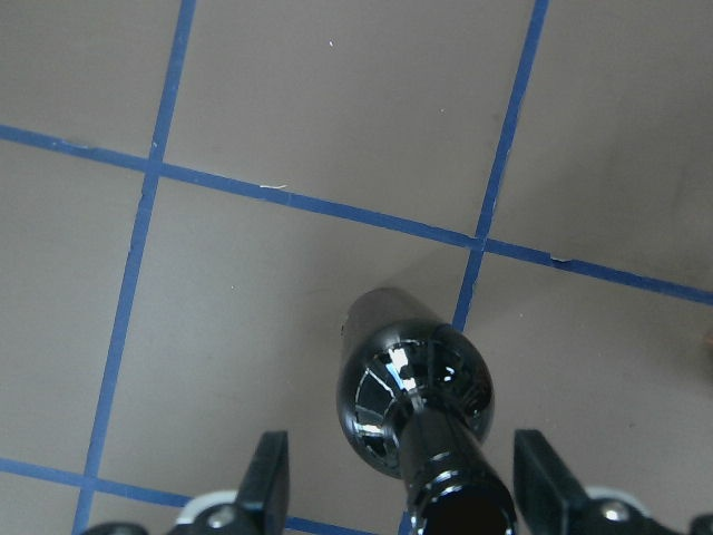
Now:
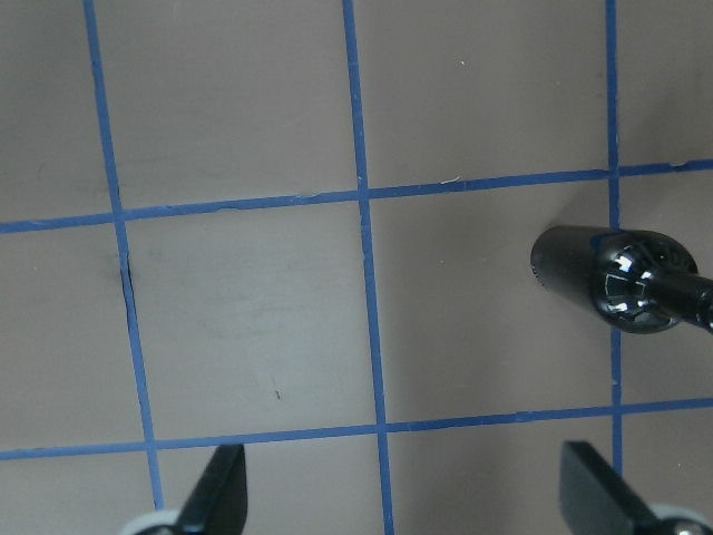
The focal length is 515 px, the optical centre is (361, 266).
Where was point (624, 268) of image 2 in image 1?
[393, 368]
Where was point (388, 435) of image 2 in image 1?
[95, 493]
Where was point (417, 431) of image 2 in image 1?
[134, 500]
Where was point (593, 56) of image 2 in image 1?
[494, 91]
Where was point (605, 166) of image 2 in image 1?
[471, 232]
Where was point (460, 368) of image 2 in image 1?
[216, 433]
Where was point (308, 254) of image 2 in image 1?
[55, 222]
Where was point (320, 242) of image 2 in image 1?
[76, 211]
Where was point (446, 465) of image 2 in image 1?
out of view
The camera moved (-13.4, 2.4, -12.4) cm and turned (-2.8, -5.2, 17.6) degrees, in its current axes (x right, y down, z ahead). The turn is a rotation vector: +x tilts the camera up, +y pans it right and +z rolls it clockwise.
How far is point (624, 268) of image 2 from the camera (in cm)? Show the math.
Same point in image 1: (393, 368)
Lens distortion: small
Without the rotation = (393, 368) rotated by (2.8, 5.2, -17.6) degrees = (465, 322)
Disparity in x = 465 − 624 = -159 px
Pixels from centre = 465 − 361 = 104 px
Depth = (focal length × move right − pixels from centre × move ahead) / disparity = (515 × (-13.4) − 104 × (-12.4)) / (-159) = (-6901 − (-1289.6)) / (-159) = -5611.4 / (-159) = 35.3 cm
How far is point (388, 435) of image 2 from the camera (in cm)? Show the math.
Same point in image 1: (95, 493)
Lens distortion: small
Without the rotation = (95, 493) rotated by (2.8, 5.2, -17.6) degrees = (228, 515)
Disparity in x = 228 − 388 = -160 px
Pixels from centre = 228 − 361 = -133 px
Depth = (focal length × move right − pixels from centre × move ahead) / disparity = (515 × (-13.4) − (-133) × (-12.4)) / (-160) = (-6901 − 1649.2) / (-160) = -8550.2 / (-160) = 53.4 cm
